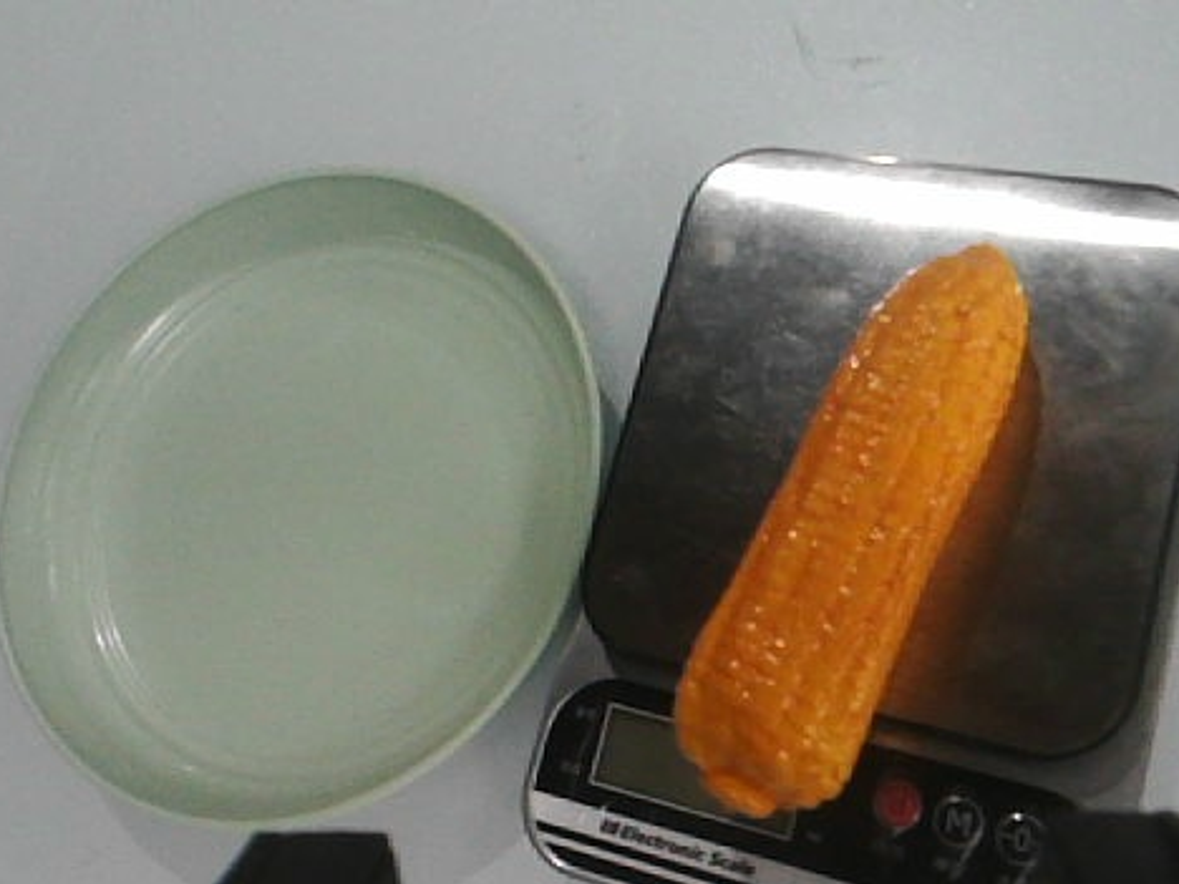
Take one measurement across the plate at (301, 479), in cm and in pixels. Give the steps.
Physical size ~ 19.2 cm
Endpoints: (209, 816), (385, 181)
Apparent size = sqrt((385 - 209)**2 + (816 - 181)**2) = 659 px
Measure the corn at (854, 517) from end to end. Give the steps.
Physical size ~ 13.5 cm
Endpoints: (730, 805), (971, 248)
Apparent size = sqrt((971 - 730)**2 + (805 - 248)**2) = 607 px
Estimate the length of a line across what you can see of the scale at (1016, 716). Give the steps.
Physical size ~ 13.8 cm
Endpoints: (611, 477), (1168, 621)
Apparent size = sqrt((1168 - 611)**2 + (621 - 477)**2) = 575 px
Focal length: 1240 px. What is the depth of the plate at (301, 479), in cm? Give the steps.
Depth = focal length * physical size / apparent size = 1240 * 19.2 / 659 = 36.1 cm
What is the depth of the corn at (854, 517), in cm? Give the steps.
Depth = focal length * physical size / apparent size = 1240 * 13.5 / 607 = 27.6 cm
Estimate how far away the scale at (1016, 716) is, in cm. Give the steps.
Depth = focal length * physical size / apparent size = 1240 * 13.8 / 575 = 29.8 cm
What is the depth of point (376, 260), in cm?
38.9
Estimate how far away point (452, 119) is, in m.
0.408
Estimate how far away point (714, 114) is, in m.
0.382
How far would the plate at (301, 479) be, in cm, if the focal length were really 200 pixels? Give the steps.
Depth = focal length * physical size / apparent size = 200 * 19.2 / 659 = 5.8 cm
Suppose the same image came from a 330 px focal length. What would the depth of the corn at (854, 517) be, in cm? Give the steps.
Depth = focal length * physical size / apparent size = 330 * 13.5 / 607 = 7.3 cm
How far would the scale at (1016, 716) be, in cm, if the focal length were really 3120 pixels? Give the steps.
Depth = focal length * physical size / apparent size = 3120 * 13.8 / 575 = 74.9 cm
